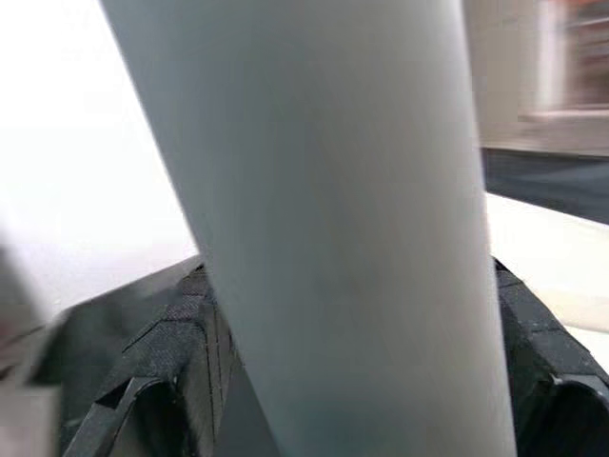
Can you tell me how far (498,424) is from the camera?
0.06 metres

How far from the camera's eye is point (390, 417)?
5.7 cm

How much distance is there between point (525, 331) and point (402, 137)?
42 mm

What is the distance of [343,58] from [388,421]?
51 mm

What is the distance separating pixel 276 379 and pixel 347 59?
0.05 metres

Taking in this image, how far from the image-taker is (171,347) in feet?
0.21

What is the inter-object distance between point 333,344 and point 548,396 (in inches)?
1.40

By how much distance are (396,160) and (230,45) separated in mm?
25

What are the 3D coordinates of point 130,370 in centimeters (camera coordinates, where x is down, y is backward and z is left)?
(2.3, -6.2, 2.8)

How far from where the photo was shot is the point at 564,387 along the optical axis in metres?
0.06

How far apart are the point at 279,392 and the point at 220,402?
0.02 metres

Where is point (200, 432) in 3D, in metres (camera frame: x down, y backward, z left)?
(0.036, -0.067, 0.018)

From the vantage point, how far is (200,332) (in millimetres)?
69

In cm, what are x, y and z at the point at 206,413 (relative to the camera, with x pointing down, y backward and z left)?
(3.4, -6.9, 1.8)

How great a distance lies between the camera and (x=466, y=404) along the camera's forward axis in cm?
5.6

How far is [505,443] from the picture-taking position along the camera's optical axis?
0.06 metres

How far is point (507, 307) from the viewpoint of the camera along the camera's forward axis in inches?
2.76

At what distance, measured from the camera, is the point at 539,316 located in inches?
2.68
